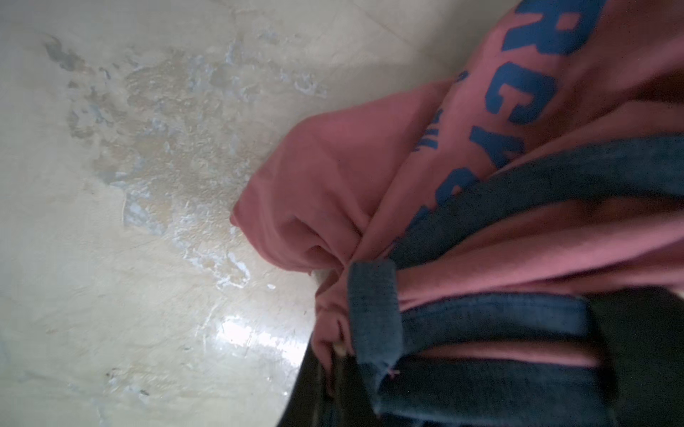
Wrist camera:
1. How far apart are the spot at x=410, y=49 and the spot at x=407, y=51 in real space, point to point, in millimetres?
About 2 millimetres apart.
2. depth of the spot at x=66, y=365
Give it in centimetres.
Around 13.1 centimetres.
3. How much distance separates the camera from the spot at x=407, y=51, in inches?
5.2 inches or so.
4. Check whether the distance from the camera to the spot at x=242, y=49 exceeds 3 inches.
Yep
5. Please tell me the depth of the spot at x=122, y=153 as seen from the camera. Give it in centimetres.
About 12.3 centimetres.
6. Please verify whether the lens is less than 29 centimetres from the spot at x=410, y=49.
Yep
